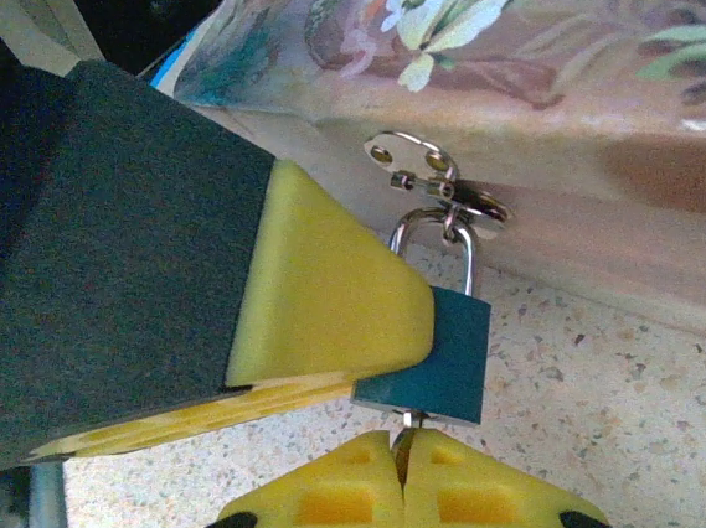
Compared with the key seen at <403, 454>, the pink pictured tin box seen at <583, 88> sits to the right in the photo.
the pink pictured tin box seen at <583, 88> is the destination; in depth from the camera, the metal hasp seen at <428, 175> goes closer
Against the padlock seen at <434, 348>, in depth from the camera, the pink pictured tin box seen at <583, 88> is closer.
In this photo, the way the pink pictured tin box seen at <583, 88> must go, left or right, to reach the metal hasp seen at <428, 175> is left.
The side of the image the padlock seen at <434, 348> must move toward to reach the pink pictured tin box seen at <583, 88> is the right.
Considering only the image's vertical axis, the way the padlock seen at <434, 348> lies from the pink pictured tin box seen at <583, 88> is down.
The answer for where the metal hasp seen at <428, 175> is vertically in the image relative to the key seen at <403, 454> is up.
